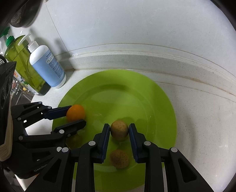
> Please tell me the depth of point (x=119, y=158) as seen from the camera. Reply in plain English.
Looks like 0.098 m.
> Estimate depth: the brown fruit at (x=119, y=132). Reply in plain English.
Roughly 0.113 m from the viewpoint.
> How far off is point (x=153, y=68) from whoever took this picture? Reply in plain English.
0.187 m or so.
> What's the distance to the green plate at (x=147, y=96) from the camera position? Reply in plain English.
0.151 m, roughly.
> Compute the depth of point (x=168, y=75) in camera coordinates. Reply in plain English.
Close to 0.185 m.
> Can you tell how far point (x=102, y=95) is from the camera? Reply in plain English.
Roughly 0.175 m from the viewpoint.
